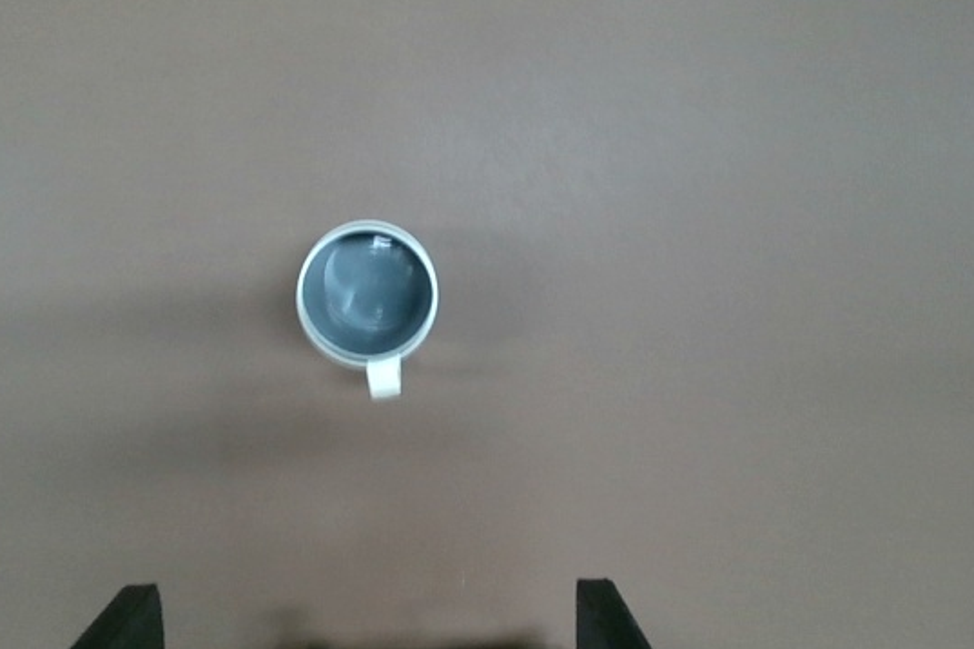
the cup at x=369, y=290 ahead of fingertips along the approach axis (centimetres): 33.9
the cup at x=369, y=290 lateral offset relative to the gripper (centimetres; positive means right): -1.9
Cam view up-or-down from the gripper's centerline for the cup at x=369, y=290: up
